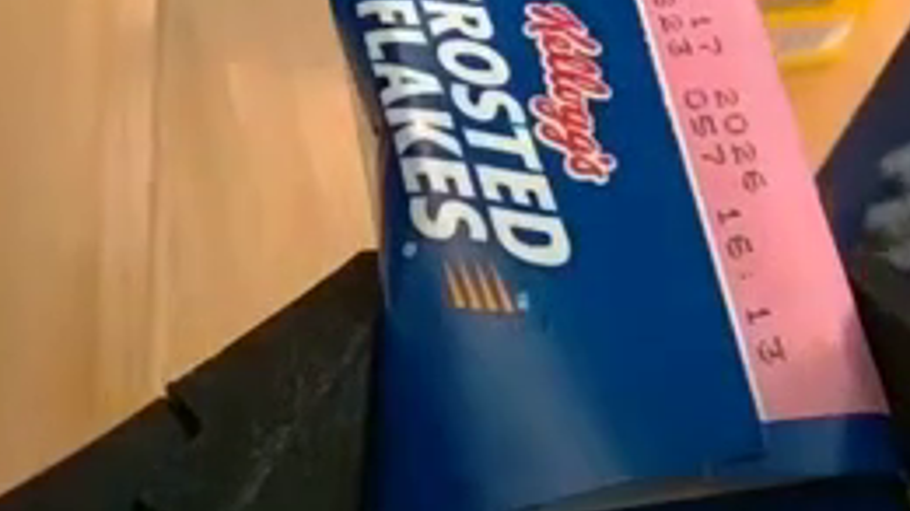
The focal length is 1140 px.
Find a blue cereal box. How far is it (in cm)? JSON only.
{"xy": [642, 505], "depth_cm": 8.2}
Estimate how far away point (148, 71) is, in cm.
42.7
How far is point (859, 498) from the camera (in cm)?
8.6
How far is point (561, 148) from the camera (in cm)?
9.4
